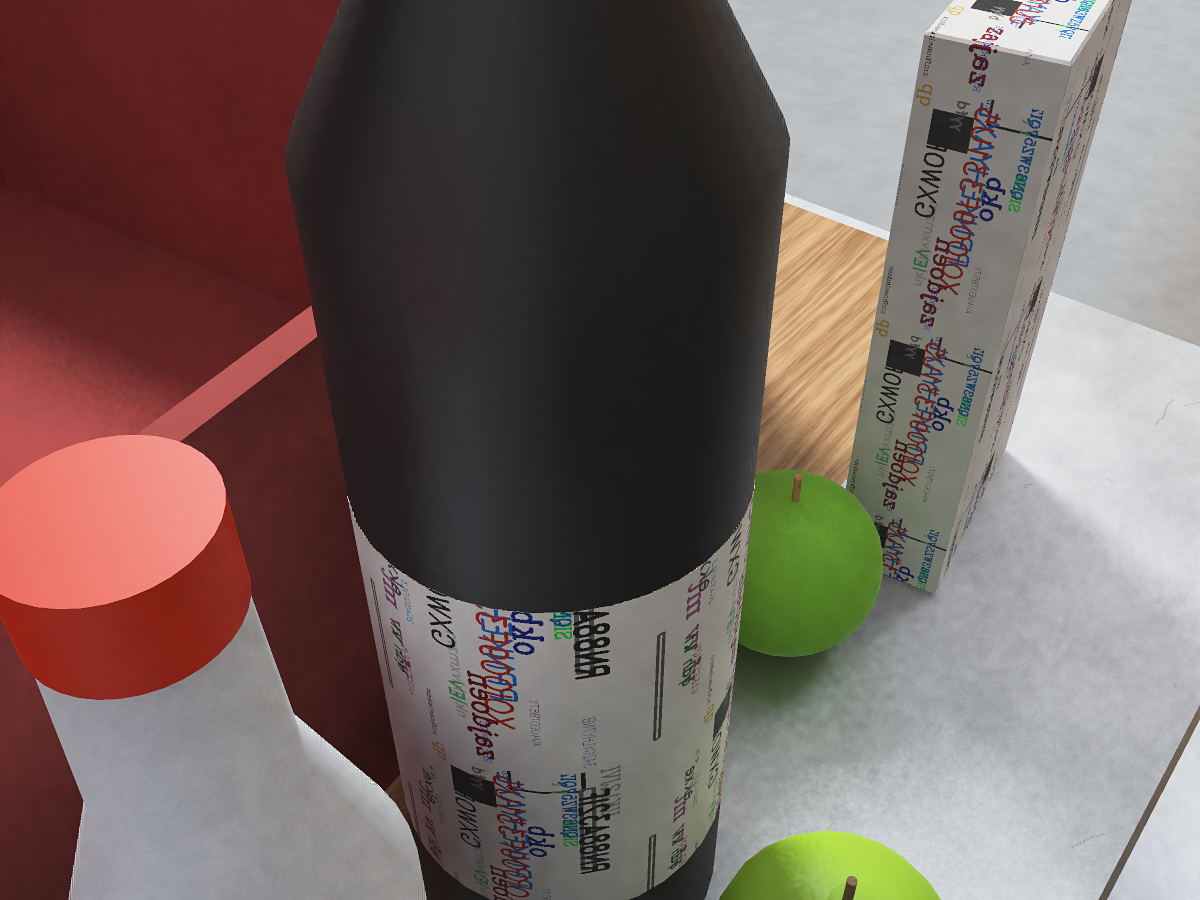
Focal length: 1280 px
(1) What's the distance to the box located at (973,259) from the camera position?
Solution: 365 millimetres
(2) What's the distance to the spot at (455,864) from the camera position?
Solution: 323 millimetres
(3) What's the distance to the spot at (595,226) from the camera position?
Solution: 192 millimetres
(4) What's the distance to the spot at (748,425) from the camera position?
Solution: 244 millimetres
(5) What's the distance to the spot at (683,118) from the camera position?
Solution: 195 millimetres
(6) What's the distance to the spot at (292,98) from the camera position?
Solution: 497 millimetres
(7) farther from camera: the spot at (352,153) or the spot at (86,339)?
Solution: the spot at (86,339)
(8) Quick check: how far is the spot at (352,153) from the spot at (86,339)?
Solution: 407 millimetres
